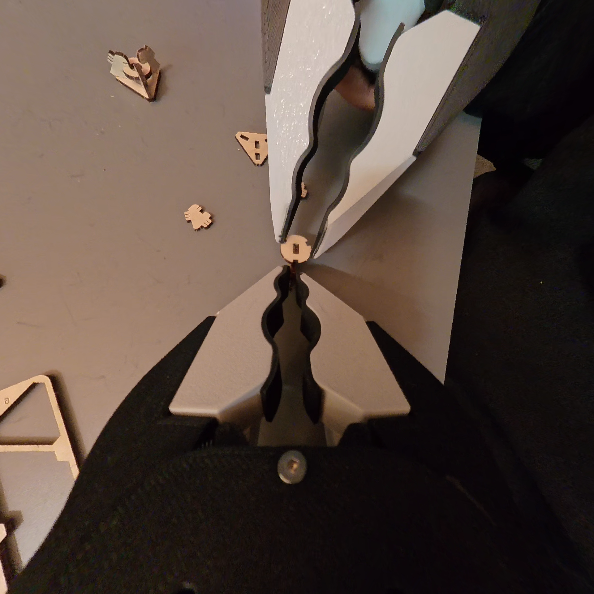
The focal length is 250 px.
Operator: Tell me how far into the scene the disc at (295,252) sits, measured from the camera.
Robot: About 140 mm
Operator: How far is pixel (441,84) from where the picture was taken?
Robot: About 93 mm
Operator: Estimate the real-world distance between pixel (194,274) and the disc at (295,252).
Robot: About 63 mm
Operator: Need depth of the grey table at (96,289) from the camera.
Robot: About 138 mm
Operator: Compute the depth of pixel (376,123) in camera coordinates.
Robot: About 101 mm
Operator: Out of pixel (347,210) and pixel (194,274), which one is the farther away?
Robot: Pixel (194,274)
